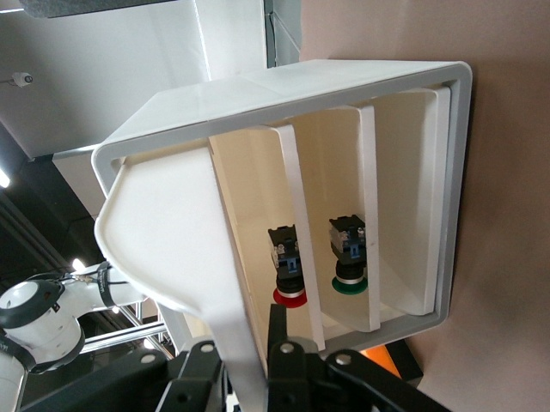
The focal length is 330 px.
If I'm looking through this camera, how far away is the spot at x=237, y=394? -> 11.6cm from the camera.
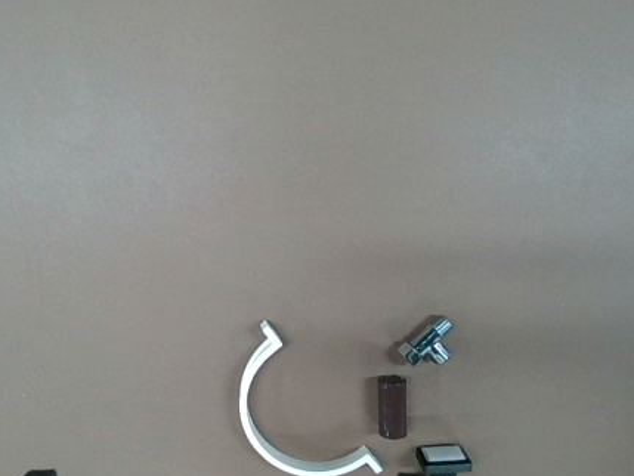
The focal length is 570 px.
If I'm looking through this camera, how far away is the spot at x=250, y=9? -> 56.9cm from the camera.
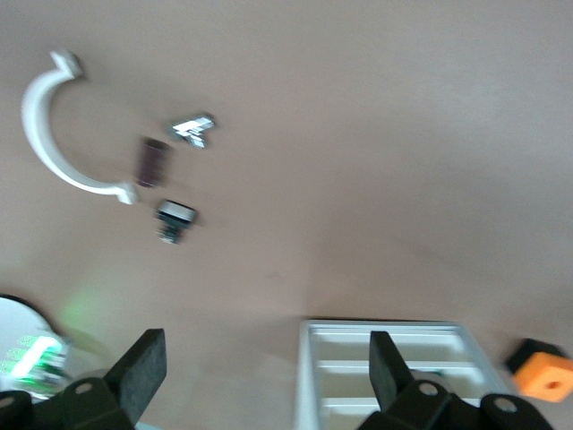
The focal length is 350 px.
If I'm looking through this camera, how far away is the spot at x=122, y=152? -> 48.0cm from the camera.
